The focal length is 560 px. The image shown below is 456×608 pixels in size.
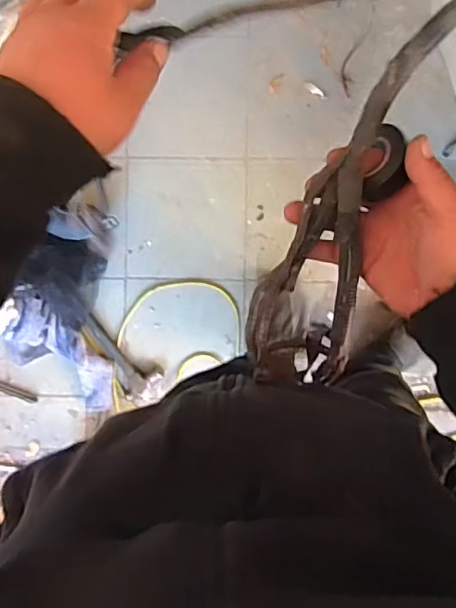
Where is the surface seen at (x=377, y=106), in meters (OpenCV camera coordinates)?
(0.110, -0.145, 0.388)

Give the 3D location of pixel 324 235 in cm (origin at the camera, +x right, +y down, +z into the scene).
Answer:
(7.9, -5.8, 45.0)

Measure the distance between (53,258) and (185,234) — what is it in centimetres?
32.1

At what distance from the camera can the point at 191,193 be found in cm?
139.3

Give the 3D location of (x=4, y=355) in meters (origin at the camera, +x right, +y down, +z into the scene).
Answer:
(-0.545, 0.112, 1.445)

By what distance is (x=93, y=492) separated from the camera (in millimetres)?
382

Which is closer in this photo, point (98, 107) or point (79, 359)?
point (98, 107)

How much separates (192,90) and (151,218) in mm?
337

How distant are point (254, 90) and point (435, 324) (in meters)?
1.044

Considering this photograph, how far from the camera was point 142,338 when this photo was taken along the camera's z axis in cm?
143.2

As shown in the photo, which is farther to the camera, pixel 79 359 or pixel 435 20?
pixel 79 359

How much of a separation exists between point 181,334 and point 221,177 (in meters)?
0.404

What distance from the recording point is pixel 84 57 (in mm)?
322

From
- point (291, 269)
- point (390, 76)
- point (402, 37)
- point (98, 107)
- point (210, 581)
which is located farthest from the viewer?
point (402, 37)

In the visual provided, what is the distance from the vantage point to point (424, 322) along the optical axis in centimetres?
42.6

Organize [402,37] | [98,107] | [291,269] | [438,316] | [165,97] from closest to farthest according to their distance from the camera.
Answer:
[98,107]
[438,316]
[291,269]
[402,37]
[165,97]

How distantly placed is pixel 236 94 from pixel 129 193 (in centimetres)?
36.3

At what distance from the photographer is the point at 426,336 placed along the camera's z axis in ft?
1.399

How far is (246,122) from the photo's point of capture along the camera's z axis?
4.393 ft

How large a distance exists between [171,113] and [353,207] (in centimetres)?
102.6

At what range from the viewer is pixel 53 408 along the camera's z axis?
4.924ft

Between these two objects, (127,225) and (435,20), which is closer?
(435,20)

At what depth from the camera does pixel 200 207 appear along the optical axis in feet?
4.592
